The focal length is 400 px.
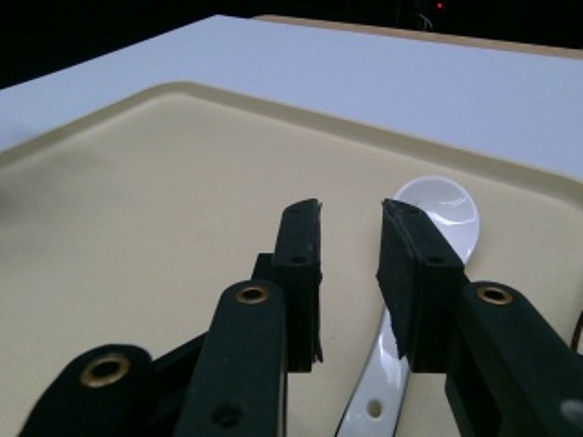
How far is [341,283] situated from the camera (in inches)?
7.37

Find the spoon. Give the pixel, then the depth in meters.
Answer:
[441,204], 0.195 meters

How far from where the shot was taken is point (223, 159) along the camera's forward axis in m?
0.285

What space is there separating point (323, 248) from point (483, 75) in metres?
0.255

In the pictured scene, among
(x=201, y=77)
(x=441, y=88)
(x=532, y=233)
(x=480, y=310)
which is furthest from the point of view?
(x=201, y=77)

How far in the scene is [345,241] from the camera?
0.208 metres

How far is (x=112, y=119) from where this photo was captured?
357 millimetres

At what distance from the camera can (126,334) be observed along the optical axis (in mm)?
182

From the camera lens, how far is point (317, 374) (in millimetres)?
155

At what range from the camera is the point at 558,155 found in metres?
0.244

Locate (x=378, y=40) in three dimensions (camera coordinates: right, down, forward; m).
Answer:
(0.099, -0.202, 0.444)

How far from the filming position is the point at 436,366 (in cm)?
7.7

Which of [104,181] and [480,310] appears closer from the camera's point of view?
[480,310]

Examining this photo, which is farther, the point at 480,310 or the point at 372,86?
the point at 372,86

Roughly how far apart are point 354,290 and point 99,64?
45.8 centimetres

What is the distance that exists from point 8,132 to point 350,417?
0.387m

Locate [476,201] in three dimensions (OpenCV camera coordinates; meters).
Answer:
(0.104, -0.010, 0.217)

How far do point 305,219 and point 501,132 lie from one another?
0.782 ft
